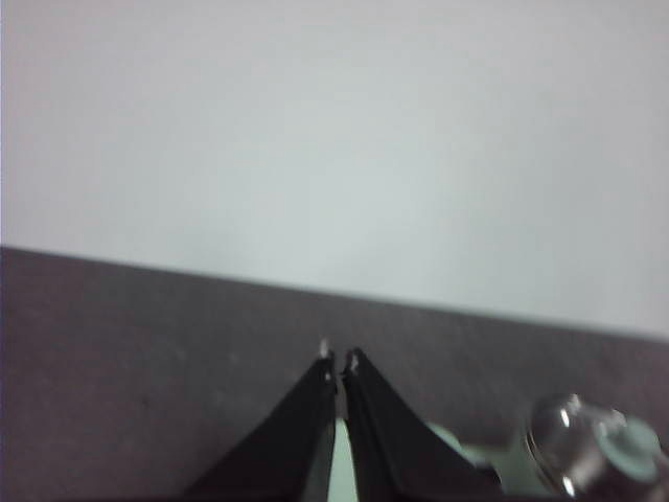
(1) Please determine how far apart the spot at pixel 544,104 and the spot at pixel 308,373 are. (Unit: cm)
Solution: About 75.5 centimetres apart.
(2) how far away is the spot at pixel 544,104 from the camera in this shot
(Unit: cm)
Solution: Around 74.0 centimetres.
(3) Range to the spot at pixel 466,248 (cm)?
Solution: Maybe 84.7 centimetres.
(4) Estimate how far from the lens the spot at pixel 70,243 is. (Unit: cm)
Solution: Estimated at 70.4 centimetres.
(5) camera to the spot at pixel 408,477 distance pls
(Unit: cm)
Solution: The spot at pixel 408,477 sits about 7.0 centimetres away.
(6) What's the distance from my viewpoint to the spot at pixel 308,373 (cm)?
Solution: It's about 10.6 centimetres away.
